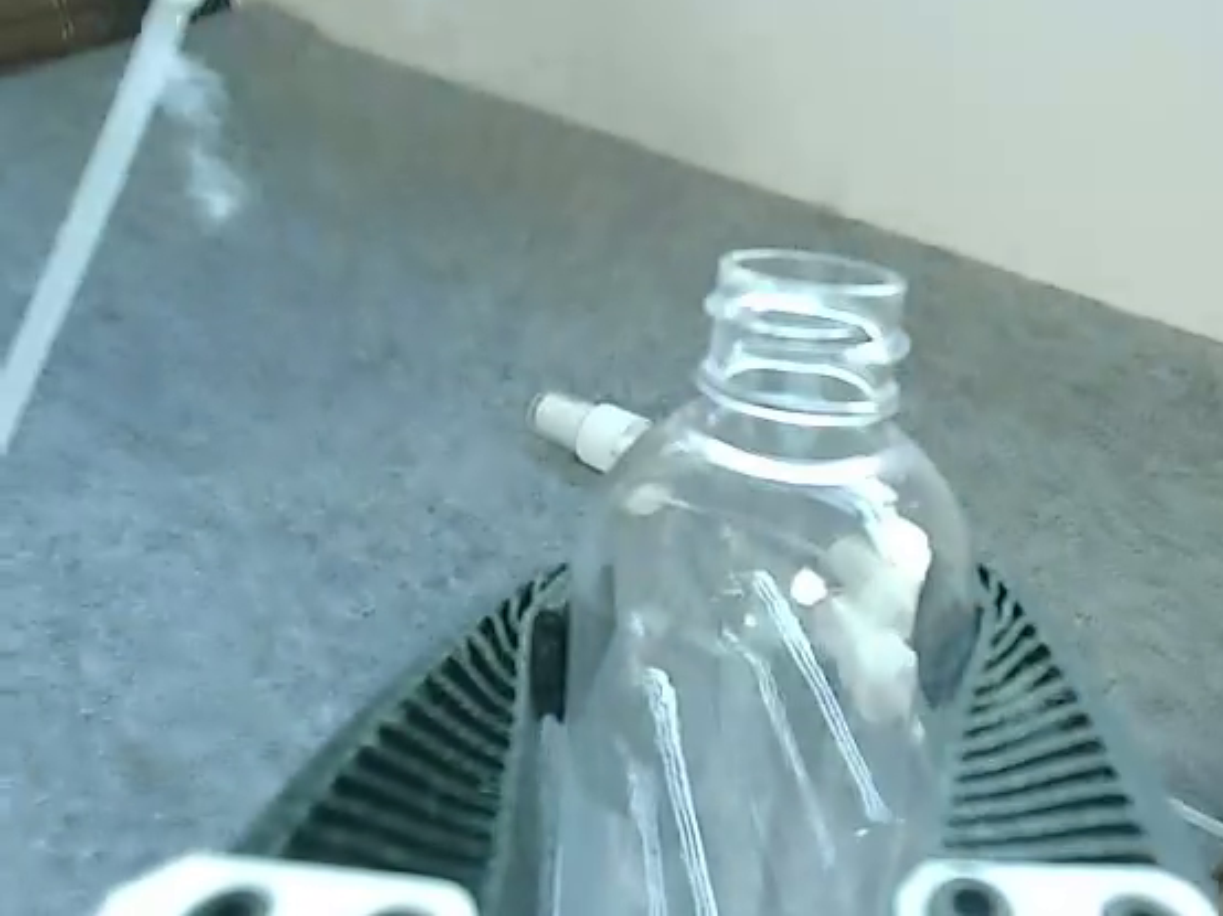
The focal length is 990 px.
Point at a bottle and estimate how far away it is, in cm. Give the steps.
Location: (773, 572)
Opposite edges: (570, 577), (978, 597)
Apparent span = sqrt((978 - 570)^2 + (597 - 577)^2) = 408 px
Real span: about 4.5 cm
Distance from the camera = focal length * real span / apparent span = 990 * 4.5 / 408 = 10.9 cm
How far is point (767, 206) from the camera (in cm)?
50.0
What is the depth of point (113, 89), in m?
0.571
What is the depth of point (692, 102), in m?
0.517
